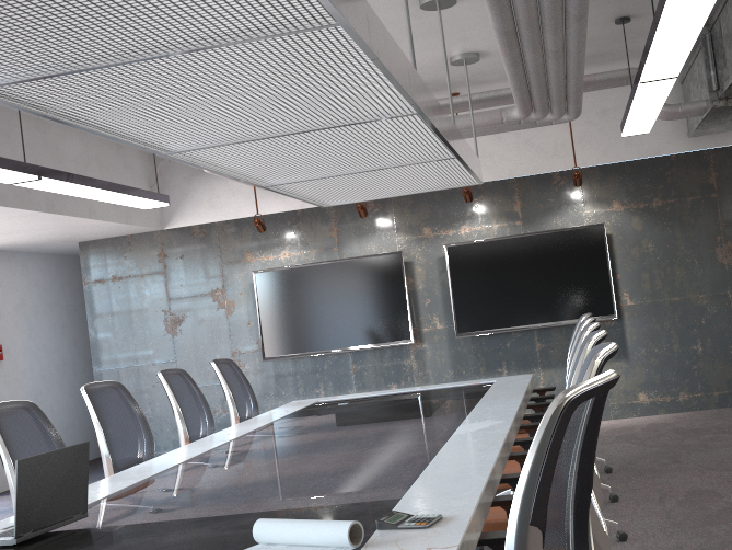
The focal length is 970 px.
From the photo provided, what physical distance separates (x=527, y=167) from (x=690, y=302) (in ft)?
6.90

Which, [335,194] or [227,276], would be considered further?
[227,276]

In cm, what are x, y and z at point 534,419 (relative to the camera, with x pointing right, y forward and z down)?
(100, 570, 85)

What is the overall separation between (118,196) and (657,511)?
4360mm

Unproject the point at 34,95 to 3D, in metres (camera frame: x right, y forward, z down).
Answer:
(-1.22, 3.64, -0.66)

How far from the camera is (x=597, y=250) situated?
9505mm

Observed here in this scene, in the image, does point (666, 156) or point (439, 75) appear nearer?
point (439, 75)

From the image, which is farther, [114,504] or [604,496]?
[604,496]

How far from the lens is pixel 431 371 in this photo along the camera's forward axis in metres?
9.96

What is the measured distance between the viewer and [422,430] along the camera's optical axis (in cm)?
486

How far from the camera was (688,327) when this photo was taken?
9434 millimetres

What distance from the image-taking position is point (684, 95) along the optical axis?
939cm

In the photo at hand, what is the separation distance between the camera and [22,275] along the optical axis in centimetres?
1122

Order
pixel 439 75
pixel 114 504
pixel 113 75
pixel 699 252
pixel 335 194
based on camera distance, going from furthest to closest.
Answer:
pixel 699 252 → pixel 439 75 → pixel 335 194 → pixel 114 504 → pixel 113 75

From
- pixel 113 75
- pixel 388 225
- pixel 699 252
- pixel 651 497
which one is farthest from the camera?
pixel 388 225

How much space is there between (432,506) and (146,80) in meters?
1.87

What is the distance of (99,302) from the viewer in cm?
1073

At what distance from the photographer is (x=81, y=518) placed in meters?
3.54

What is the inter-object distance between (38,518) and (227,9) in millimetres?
1811

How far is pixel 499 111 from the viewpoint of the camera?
26.5 feet

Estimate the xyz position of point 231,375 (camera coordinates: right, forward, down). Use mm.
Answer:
(-1015, 7388, 758)

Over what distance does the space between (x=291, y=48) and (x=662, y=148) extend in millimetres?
6893

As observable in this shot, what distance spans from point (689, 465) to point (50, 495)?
15.9 feet
